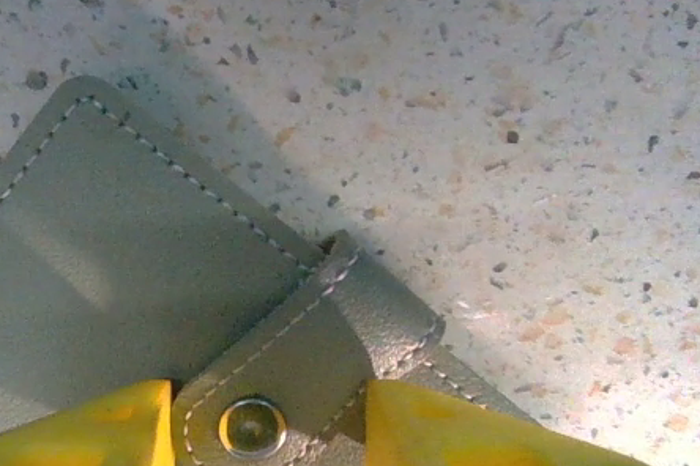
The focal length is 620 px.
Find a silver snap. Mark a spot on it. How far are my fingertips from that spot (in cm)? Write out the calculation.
Where the fingertips would meet: at (270, 413), depth ≈ 9.3 cm
Silver snap: at (253, 425), depth ≈ 9.8 cm
Ahead = object depth - fingertip depth = 9.8 - 9.3 = 0.5 cm
Right of the fingertips ≈ -0.3 cm
Down from the fingertips ≈ 0.4 cm
Total distance = √(ahead² + right² + down²) = √(0.5² + (-0.3)² + 0.4²) = 0.7 cm
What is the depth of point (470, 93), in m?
0.096
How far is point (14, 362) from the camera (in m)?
0.102
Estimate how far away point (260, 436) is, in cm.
9.8
